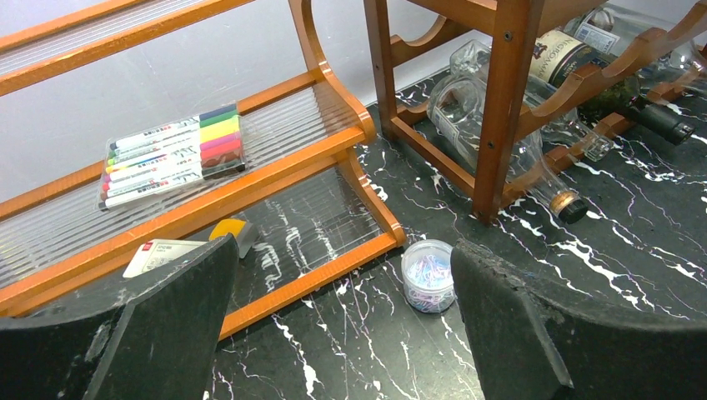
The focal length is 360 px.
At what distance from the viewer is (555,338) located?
74mm

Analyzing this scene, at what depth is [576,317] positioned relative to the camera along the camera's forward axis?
2.74 inches

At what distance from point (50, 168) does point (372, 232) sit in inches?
17.61

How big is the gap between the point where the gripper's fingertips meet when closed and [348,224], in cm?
32.6

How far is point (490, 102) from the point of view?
32.1 cm

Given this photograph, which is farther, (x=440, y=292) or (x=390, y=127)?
(x=390, y=127)

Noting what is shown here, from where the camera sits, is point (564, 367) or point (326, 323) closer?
point (564, 367)

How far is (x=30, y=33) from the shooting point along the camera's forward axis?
0.953 ft

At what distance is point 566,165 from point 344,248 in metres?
0.306

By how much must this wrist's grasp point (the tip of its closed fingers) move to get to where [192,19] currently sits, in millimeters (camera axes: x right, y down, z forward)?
(-109, -151, 108)

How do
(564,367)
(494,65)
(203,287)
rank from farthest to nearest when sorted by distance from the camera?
(494,65)
(203,287)
(564,367)

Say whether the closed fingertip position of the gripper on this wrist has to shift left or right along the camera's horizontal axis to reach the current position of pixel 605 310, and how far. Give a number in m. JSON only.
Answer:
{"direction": "right", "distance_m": 0.057}

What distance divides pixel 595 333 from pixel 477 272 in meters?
0.057

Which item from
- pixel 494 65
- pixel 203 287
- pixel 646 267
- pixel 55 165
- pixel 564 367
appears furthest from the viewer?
pixel 55 165

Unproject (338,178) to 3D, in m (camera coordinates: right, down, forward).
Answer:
(-0.012, -0.036, 0.532)

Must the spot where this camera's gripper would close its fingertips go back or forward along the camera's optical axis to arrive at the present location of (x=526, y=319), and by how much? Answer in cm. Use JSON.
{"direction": "back", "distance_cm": 6.3}

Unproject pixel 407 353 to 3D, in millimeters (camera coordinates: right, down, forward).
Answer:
(61, 151, 361)

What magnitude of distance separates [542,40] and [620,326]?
58.1 cm

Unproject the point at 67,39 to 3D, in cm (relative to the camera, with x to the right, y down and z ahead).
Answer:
(-22.1, -13.0, 28.1)

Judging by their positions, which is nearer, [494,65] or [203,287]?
[203,287]

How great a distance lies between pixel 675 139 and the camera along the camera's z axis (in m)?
0.437

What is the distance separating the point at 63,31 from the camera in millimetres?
291

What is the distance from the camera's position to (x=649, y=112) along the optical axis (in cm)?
45.2

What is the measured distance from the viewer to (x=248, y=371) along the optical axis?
14.84 inches

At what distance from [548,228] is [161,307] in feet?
1.426

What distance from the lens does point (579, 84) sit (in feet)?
1.153

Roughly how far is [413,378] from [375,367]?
0.124 ft
